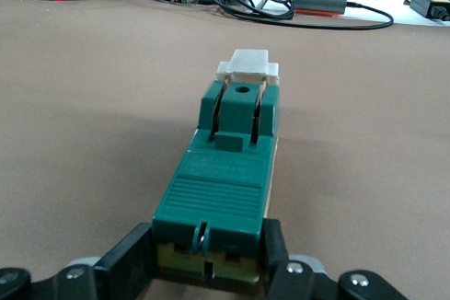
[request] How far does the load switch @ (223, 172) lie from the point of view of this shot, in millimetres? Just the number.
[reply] 163
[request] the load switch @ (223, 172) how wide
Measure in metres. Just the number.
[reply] 0.044
